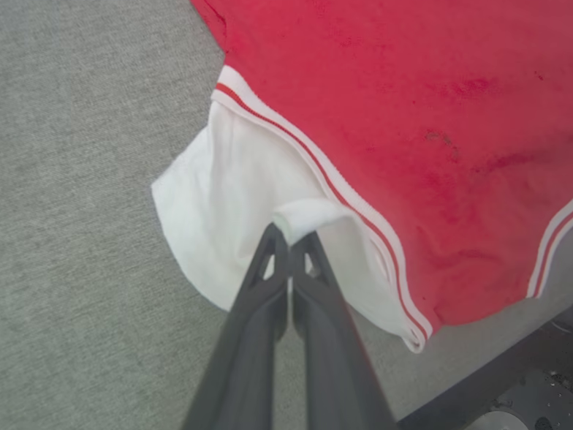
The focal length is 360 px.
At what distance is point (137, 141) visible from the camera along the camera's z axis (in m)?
0.17

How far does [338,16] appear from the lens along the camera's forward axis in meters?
0.19

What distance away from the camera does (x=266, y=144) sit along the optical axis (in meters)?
0.17

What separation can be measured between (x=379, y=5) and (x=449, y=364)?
20.2 cm

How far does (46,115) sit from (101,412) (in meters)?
0.13

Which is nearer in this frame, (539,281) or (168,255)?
(168,255)

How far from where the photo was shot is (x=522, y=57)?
8.03 inches

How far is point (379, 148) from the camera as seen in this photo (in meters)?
0.18

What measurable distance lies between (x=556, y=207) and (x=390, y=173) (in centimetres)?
10.9

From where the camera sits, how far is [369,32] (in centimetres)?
19.1

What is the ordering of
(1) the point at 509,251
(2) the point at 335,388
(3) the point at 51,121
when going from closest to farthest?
(2) the point at 335,388 → (3) the point at 51,121 → (1) the point at 509,251

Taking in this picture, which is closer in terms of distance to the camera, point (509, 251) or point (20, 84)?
point (20, 84)

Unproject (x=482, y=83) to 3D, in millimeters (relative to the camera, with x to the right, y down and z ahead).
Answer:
(112, -75, 197)

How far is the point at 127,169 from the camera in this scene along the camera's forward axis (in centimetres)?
16.2

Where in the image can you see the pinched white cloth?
[305, 216]

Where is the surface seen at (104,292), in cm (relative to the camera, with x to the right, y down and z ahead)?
(-7.7, 3.3, 15.5)

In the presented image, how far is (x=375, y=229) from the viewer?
0.17 metres

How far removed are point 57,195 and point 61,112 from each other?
0.124 ft
